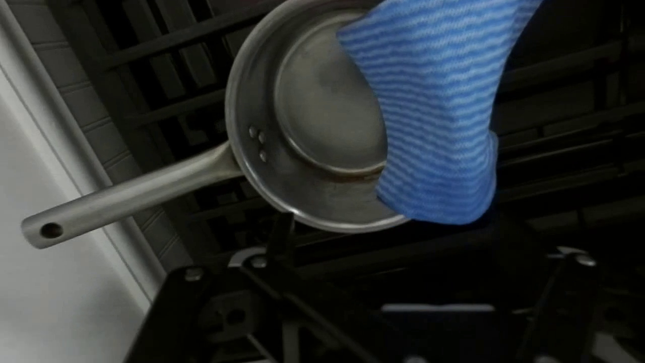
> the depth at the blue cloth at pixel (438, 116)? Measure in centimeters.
approximately 20.5 centimeters
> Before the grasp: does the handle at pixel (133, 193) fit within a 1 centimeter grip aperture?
no
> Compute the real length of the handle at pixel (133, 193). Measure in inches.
approximately 5.8 inches
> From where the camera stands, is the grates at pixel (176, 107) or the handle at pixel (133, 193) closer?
the handle
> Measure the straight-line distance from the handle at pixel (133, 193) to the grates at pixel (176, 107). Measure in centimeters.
approximately 9.5 centimeters
